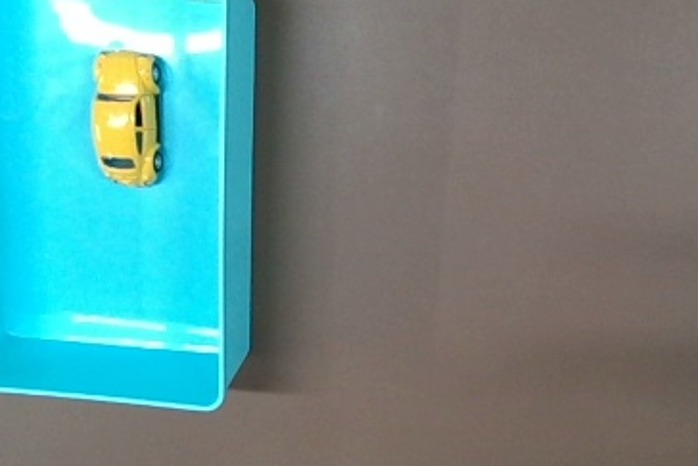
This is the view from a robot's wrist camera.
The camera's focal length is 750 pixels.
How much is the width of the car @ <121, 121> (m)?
0.047 meters
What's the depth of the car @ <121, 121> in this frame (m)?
0.571 meters
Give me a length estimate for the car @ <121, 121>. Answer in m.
0.104 meters
